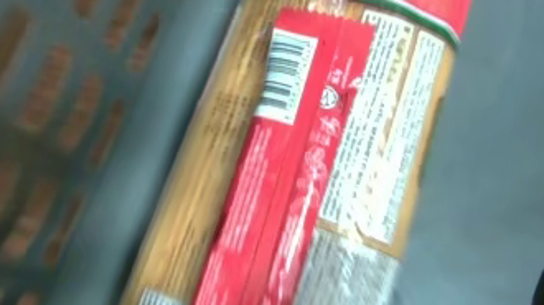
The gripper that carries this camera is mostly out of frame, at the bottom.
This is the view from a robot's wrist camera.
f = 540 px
Input: does the gripper need to shift left to line up with the barcode at 290,55
Reply YES or NO.
Output: NO
Input: How far must I push the gripper forward so the fingertips line up with the barcode at 290,55?
Output: 0.100 m
Input: how far is the barcode at 290,55 off the gripper line vertically in the hand cam
Output: up by 0.008 m
